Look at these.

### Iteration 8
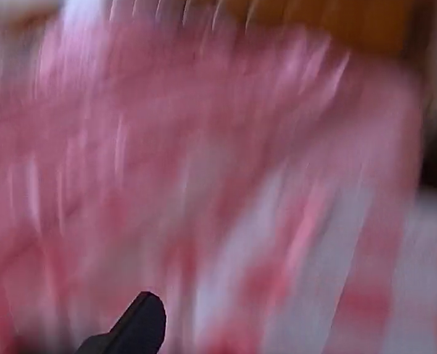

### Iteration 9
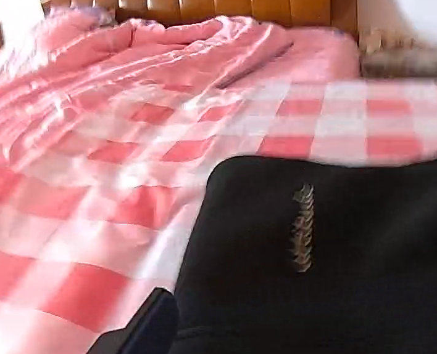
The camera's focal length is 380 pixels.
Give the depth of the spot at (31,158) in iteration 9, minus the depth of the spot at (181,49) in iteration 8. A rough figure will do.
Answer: -0.8 m
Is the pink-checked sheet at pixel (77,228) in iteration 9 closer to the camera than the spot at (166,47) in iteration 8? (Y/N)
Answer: Y
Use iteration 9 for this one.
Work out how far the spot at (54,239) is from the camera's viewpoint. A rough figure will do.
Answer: about 0.3 m
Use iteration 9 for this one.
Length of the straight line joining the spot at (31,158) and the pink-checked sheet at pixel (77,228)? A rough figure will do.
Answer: about 0.2 m
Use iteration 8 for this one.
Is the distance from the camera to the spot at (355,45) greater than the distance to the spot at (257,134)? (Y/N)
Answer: Y
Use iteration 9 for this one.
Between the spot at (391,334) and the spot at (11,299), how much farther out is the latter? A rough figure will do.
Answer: about 0.1 m
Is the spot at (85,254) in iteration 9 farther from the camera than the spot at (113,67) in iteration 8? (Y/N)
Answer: N
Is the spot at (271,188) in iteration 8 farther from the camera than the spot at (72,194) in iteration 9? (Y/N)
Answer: Y
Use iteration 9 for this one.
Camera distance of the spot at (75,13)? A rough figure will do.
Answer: about 1.6 m
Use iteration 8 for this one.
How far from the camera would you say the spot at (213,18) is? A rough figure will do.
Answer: about 1.8 m
